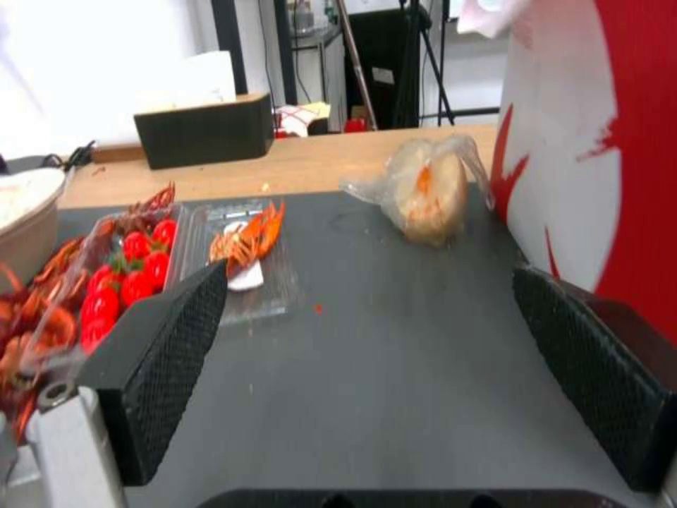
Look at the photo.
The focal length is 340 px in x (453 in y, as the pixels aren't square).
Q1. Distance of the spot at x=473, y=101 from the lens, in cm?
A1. 267.4 centimeters.

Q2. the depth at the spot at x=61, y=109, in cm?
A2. 71.8 centimeters.

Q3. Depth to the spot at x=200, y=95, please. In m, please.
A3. 0.600 meters.

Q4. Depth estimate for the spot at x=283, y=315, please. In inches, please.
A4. 11.9 inches.

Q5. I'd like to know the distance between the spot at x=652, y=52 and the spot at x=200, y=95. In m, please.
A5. 0.606 meters.

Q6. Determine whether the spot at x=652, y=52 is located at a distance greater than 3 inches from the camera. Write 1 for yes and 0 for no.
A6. 1

